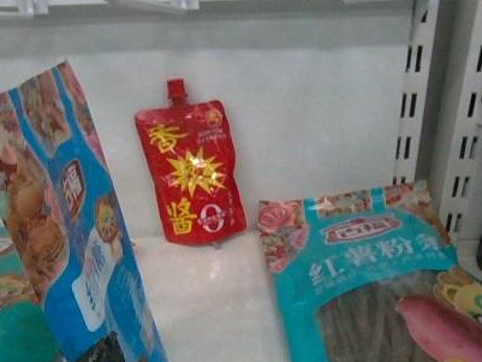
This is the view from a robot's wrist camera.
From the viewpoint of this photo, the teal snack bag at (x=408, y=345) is 34 cm away.
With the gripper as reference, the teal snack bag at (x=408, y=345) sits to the right.
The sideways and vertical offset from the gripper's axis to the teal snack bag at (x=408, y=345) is 9 cm to the right and 16 cm down.
